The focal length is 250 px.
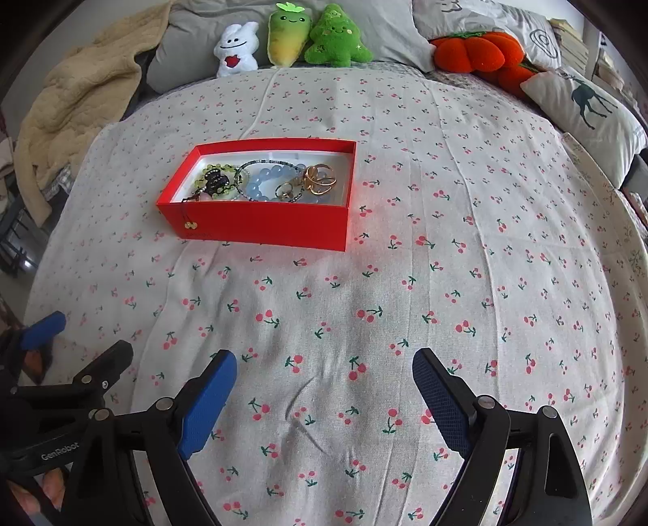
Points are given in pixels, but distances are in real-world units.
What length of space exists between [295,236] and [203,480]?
210 millimetres

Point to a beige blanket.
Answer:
(77, 105)

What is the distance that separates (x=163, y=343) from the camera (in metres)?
0.179

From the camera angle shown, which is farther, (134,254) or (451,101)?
(451,101)

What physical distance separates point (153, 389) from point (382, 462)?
0.601ft

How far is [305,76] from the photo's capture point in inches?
13.37

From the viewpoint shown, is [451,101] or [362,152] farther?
[451,101]

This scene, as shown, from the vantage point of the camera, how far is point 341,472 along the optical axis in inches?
5.00

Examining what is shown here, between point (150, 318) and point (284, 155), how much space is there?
0.668ft

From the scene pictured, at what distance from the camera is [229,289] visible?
0.202 metres

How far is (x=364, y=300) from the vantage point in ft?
0.624

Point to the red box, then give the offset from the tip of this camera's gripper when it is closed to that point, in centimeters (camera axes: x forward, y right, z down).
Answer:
(263,222), offset (6.7, -5.2, -8.7)

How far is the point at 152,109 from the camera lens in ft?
1.167

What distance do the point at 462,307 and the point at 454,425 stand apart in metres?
0.139

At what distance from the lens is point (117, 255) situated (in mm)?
220

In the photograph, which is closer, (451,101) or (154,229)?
(154,229)

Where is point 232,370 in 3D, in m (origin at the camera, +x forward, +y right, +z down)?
(0.102, -0.042, 0.038)

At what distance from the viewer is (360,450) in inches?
5.30

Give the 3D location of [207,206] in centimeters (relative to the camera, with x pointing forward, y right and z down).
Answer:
(18.3, -9.8, -6.4)
